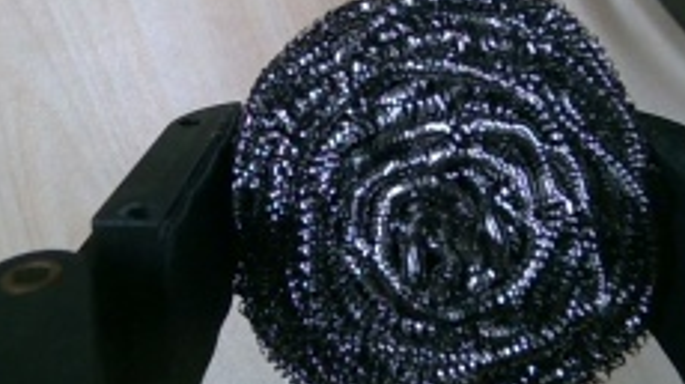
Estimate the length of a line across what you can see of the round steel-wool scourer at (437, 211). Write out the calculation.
Real span ≈ 4.3 cm
Edge pixels: (236, 220), (647, 202)
Span in pixels = sqrt((647 - 236)^2 + (220 - 202)^2) = 411 px
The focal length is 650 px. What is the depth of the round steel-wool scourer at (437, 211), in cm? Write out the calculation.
Distance from the camera = focal length * real span / span in pixels = 650 * 4.3 / 411 = 6.8 cm
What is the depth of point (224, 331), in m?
0.17
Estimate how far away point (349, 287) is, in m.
0.07
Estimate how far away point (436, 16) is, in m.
0.07
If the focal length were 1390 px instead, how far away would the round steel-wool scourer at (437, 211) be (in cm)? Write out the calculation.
Distance from the camera = focal length * real span / span in pixels = 1390 * 4.3 / 411 = 14.5 cm
